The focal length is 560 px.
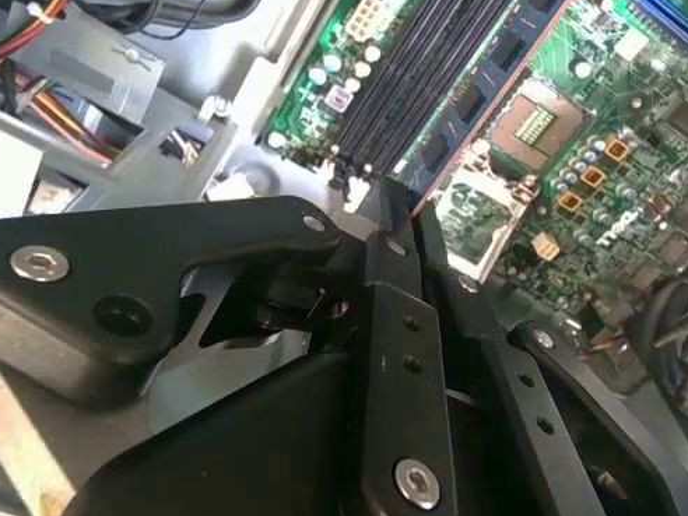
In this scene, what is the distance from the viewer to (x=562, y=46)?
10.28 inches

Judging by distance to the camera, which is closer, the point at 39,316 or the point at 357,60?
the point at 39,316

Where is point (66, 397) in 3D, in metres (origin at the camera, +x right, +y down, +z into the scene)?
(-0.033, 0.017, 0.069)

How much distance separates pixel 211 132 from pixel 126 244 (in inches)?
8.62

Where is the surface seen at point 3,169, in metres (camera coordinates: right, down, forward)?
(-0.089, -0.023, 0.148)

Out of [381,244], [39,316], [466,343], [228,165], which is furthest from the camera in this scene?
[228,165]

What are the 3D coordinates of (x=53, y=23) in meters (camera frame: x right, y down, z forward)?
(-0.116, -0.095, 0.223)

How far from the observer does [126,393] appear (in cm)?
7.0

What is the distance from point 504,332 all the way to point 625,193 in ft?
0.735

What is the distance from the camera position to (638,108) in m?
0.276

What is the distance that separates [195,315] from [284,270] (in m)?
0.020

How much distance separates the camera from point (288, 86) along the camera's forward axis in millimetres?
283

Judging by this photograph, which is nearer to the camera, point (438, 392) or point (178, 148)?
point (438, 392)

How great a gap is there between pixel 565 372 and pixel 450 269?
0.118 feet

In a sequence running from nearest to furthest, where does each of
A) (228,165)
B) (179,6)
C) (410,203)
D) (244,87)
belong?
1. (410,203)
2. (179,6)
3. (244,87)
4. (228,165)

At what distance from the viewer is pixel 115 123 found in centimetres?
29.6

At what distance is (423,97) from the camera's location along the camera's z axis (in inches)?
10.75

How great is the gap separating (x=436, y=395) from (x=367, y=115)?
22.0 cm

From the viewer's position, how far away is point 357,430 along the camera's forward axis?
70 millimetres

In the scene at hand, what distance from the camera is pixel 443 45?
0.846ft

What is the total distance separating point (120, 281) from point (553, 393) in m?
0.079

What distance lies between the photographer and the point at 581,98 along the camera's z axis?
275 millimetres

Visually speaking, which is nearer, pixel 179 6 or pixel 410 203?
pixel 410 203
